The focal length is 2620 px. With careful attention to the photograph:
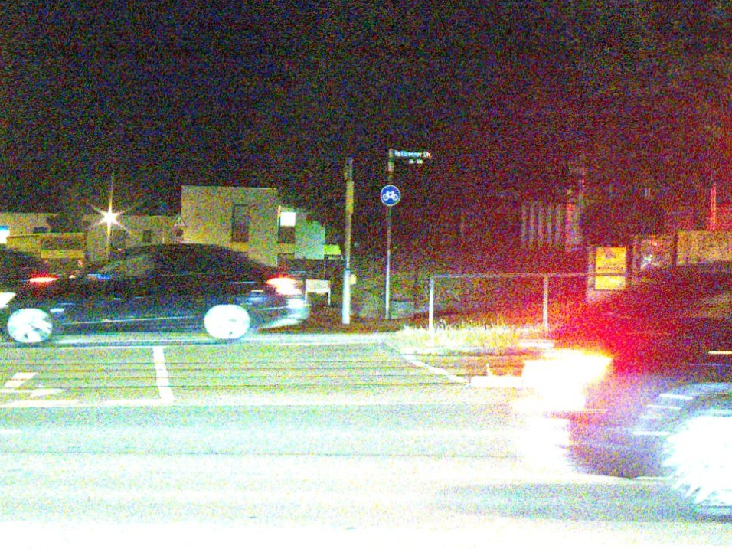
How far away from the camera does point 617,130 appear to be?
5506 cm

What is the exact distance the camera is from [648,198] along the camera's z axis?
62.0 meters

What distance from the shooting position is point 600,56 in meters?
59.4

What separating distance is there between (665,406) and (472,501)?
4.97 feet

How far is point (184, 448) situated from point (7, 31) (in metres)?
34.5

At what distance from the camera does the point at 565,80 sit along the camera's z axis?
5877 cm

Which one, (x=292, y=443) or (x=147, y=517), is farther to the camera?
(x=292, y=443)

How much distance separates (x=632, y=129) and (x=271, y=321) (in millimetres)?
17531

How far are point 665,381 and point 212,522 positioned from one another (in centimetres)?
263

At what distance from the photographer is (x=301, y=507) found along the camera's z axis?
15.3 metres

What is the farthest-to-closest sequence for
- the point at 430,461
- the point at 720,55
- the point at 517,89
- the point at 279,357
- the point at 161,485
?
the point at 517,89, the point at 720,55, the point at 279,357, the point at 430,461, the point at 161,485

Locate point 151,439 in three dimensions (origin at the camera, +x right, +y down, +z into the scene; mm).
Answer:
(-1618, 1243, 19791)

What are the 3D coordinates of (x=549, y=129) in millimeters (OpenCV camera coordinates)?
(3792, -2968, 54324)

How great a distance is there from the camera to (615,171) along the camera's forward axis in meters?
52.1

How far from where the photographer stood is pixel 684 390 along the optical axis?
47.9 feet

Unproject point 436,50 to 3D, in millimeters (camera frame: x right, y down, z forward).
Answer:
(1550, -4957, 58326)

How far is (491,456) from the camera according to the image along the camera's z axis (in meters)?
14.8

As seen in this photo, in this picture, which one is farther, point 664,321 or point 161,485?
point 161,485

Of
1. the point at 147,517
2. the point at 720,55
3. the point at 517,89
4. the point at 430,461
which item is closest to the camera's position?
the point at 147,517

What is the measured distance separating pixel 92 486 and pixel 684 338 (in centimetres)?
393

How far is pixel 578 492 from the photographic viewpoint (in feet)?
48.2

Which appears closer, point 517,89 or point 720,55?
point 720,55

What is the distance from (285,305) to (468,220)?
24653 mm
